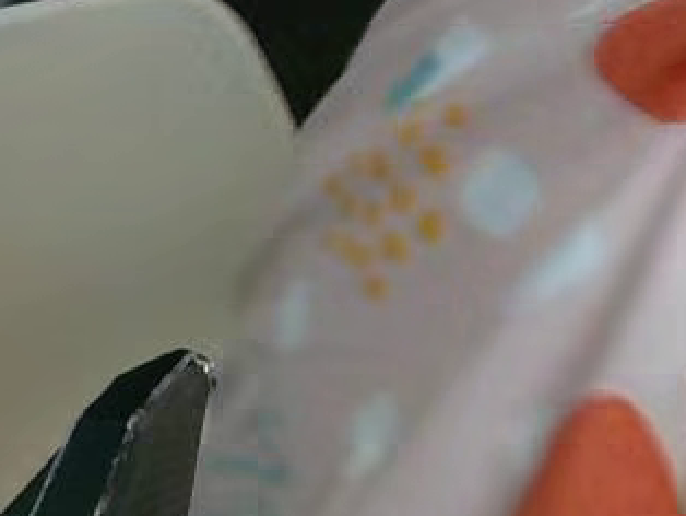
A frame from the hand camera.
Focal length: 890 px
(1) Camera-to-spot at pixel column 424, row 315 range? Roughly is fine. Write numbers in words.
Solution: Fifteen centimetres
(2) Does the spot at pixel column 630, row 464 appear deeper in the image than the spot at pixel column 663, row 71? Yes or no?
Solution: No
(3) What distance separates the spot at pixel column 466, row 162 from the camera? Roughly is fine. Write numbers in words.
Solution: Sixteen centimetres
(4) Based on this photo, what's the distance between the spot at pixel column 466, row 162 and the spot at pixel column 630, row 464? Roughly is fine. Write numbers in words.
Solution: Seven centimetres
(5) Can you tell how far the spot at pixel column 411, row 283 is from the camera? Roughly is fine. Write numbers in words.
Solution: Fifteen centimetres
(6) More than 14 centimetres between the camera and the spot at pixel column 545, row 499? Yes or no?
Solution: No
